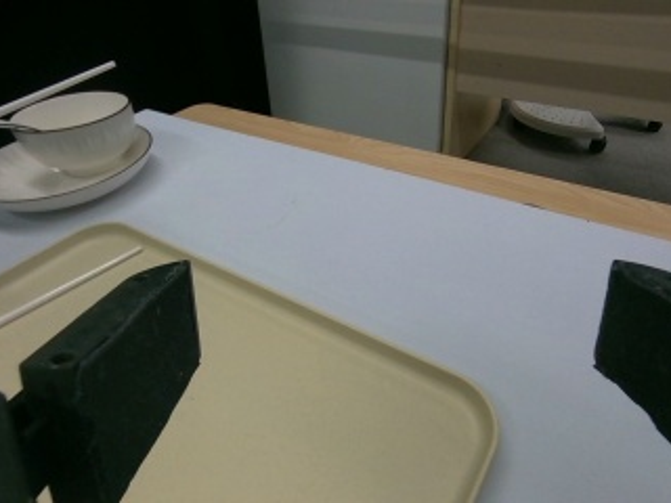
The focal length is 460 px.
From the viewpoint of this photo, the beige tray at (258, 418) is 257 millimetres away.
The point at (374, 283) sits 339 millimetres from the camera.
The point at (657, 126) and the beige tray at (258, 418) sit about 2113 millimetres from each other.
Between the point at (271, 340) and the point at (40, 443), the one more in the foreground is the point at (40, 443).
